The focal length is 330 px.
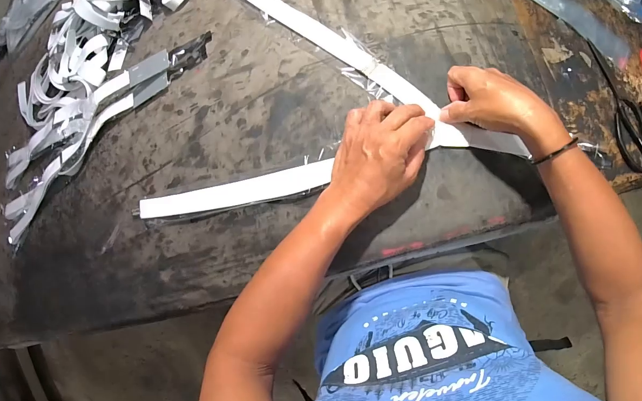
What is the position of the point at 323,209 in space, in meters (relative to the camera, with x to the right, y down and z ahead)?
(0.003, 0.009, 0.352)

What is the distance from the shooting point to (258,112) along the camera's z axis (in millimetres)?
433

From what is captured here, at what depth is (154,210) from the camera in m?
0.439

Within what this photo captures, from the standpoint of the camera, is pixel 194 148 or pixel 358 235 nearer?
pixel 358 235

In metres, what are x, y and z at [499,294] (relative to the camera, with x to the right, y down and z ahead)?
(0.244, 0.131, 0.399)

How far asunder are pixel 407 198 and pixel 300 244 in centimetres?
14.0

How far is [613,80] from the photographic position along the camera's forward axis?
0.327 metres

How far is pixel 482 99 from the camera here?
0.996ft

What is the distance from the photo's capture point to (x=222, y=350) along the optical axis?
29.9cm

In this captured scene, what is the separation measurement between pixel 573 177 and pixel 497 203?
0.410 ft

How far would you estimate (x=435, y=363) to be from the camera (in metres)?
0.268

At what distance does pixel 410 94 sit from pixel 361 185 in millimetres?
145

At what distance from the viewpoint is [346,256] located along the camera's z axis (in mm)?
393

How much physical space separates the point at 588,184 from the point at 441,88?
8.99 inches

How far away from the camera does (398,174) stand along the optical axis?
1.128ft

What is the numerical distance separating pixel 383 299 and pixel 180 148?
0.352 metres

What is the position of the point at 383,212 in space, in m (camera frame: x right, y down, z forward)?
(0.074, 0.014, 0.389)

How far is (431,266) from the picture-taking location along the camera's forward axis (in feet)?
1.454

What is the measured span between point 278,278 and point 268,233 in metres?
0.102

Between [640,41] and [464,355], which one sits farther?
[640,41]
